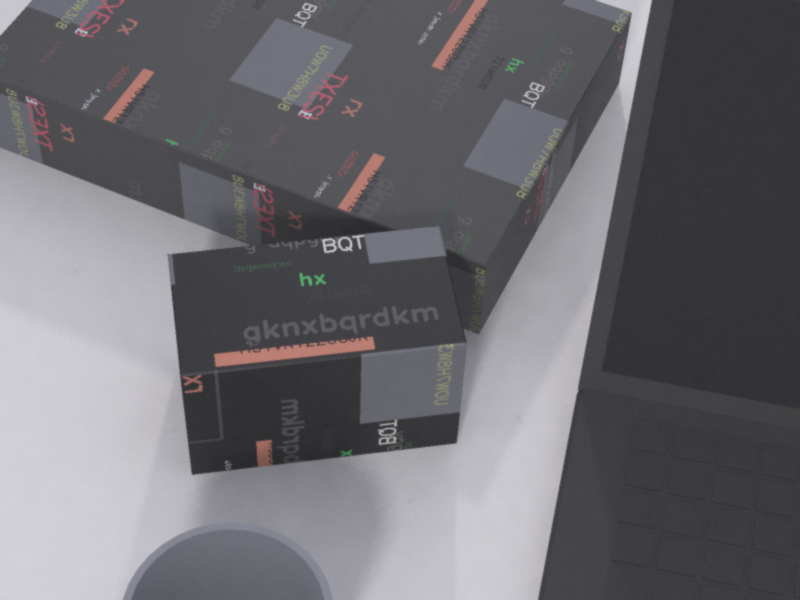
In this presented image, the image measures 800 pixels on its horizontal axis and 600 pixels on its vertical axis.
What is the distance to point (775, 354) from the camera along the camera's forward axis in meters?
0.760

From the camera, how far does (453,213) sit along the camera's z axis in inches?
31.09

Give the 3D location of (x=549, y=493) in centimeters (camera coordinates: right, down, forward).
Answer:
(6.5, 8.4, 76.0)

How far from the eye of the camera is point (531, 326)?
0.816 metres

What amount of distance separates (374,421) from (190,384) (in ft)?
0.286

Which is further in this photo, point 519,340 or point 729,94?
point 519,340

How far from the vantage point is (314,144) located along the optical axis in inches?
32.01

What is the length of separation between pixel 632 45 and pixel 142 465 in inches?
14.19

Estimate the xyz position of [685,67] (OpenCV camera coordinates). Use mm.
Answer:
(119, -97, 725)

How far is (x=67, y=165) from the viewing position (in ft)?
2.820

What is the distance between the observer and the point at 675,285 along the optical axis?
757 mm

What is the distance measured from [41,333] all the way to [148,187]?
91 millimetres

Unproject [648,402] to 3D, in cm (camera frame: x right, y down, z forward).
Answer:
(11.1, 4.6, 77.7)

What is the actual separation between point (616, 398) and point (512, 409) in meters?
0.047

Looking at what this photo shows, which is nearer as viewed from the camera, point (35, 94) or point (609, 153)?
point (35, 94)

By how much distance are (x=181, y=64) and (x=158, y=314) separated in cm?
12.4

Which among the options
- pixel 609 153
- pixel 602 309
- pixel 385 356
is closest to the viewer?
pixel 385 356

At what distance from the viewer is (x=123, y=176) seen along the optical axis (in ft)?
2.773

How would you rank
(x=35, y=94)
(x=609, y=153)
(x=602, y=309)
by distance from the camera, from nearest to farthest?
(x=602, y=309) < (x=35, y=94) < (x=609, y=153)

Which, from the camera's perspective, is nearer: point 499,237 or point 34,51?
point 499,237

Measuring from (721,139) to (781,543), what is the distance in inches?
6.76

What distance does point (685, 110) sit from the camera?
731 millimetres

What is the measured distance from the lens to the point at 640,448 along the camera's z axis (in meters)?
0.761
